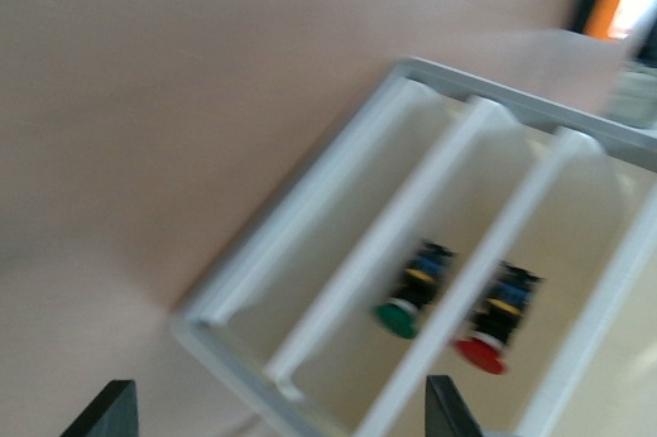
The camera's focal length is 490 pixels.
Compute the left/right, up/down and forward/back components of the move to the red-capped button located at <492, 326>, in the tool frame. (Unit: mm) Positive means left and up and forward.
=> (-136, -41, 181)
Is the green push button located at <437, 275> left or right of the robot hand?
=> right
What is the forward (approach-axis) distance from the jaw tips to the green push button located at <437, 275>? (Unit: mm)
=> 215
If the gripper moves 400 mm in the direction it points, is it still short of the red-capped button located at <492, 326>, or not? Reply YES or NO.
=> NO
